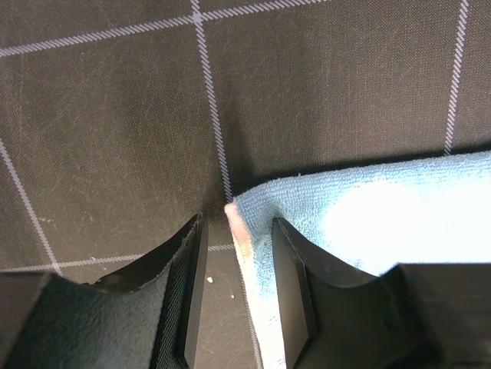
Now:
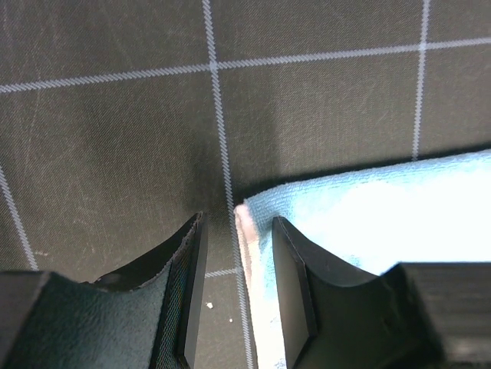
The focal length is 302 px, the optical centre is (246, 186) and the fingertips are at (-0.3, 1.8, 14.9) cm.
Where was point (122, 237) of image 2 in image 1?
[117, 207]
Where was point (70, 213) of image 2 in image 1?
[66, 181]
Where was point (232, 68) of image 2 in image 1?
[218, 18]
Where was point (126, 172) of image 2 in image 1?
[115, 140]
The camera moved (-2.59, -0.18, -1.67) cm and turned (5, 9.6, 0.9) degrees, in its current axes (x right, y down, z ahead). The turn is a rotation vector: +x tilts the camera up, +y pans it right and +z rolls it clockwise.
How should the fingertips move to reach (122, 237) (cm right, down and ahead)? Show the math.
In image 1: (117, 207)
Lens distortion: small
Corrected for the turn = (117, 207) rotated by (-5, -9.6, -0.9) degrees = (51, 240)
Disparity in x = 51 - 122 = -71 px
Pixels from centre = 51 - 246 = -195 px
Depth = (focal length * move right - pixels from centre * move ahead) / disparity = (302 * (-2.59) - (-195) * (-1.67)) / (-71) = (-782.18 - 325.65) / (-71) = -1107.83 / (-71) = 15.6 cm
Right of the camera = (x - centre x) * depth / focal length = (122 - 246) * 15.6 / 302 = -6.4 cm
Down from the camera = (y - centre y) * depth / focal length = (237 - 186) * 15.6 / 302 = 2.6 cm
From the fingertips = (right, down, depth) - fingertips = (-6.4, 2.6, 15.6) - (-0.3, 1.8, 14.9) = (-6.1, 0.8, 0.7) cm
Is that point where the fingertips would close? no
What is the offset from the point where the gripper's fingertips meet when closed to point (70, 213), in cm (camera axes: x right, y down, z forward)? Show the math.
In image 1: (66, 181)
Lens distortion: small
Corrected for the turn = (66, 181) rotated by (-5, -9.6, -0.9) degrees = (-12, 212)
Disparity in x = -12 - 70 = -82 px
Pixels from centre = -12 - 246 = -258 px
Depth = (focal length * move right - pixels from centre * move ahead) / disparity = (302 * (-2.59) - (-258) * (-1.67)) / (-82) = (-782.18 - 430.86) / (-82) = -1213.04 / (-82) = 14.8 cm
Right of the camera = (x - centre x) * depth / focal length = (70 - 246) * 14.8 / 302 = -8.6 cm
Down from the camera = (y - centre y) * depth / focal length = (213 - 186) * 14.8 / 302 = 1.3 cm
From the fingertips = (right, down, depth) - fingertips = (-8.6, 1.3, 14.8) - (-0.3, 1.8, 14.9) = (-8.3, -0.5, -0.1) cm
Is that point where the fingertips would close? no
